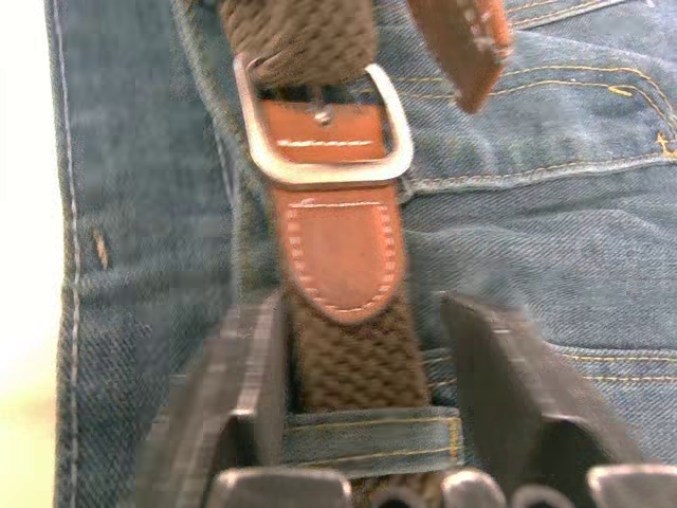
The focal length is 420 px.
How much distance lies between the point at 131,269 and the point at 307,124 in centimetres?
6.0

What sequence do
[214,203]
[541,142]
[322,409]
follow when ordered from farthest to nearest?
[541,142]
[214,203]
[322,409]

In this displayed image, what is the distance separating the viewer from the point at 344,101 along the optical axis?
12.1 cm

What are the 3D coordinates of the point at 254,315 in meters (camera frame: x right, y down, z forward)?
(-0.016, 0.012, 0.078)

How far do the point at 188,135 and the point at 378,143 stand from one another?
5.6 cm

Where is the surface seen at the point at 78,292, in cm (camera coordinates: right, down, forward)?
(-6.5, 1.0, 10.3)

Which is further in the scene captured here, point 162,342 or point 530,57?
point 530,57

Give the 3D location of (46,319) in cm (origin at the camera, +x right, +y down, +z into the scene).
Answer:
(-7.1, 1.6, 10.0)

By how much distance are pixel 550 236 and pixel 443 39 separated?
7.5cm

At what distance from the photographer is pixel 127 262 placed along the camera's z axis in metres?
0.11

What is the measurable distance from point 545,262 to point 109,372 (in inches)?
5.11

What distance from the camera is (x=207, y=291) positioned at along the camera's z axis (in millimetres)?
109

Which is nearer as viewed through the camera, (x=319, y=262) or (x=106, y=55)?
(x=319, y=262)

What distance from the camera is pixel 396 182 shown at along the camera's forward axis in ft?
0.38

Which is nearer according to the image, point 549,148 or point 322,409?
point 322,409

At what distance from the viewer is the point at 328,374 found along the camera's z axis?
3.81 inches

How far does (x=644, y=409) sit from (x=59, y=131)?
7.60 inches

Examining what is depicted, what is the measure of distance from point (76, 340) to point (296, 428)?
0.06 m

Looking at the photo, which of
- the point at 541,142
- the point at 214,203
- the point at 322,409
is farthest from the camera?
the point at 541,142

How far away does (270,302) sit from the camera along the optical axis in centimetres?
8.8

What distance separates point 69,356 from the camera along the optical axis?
0.323ft

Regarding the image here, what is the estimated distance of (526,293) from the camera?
131 mm

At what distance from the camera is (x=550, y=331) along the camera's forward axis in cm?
13.0
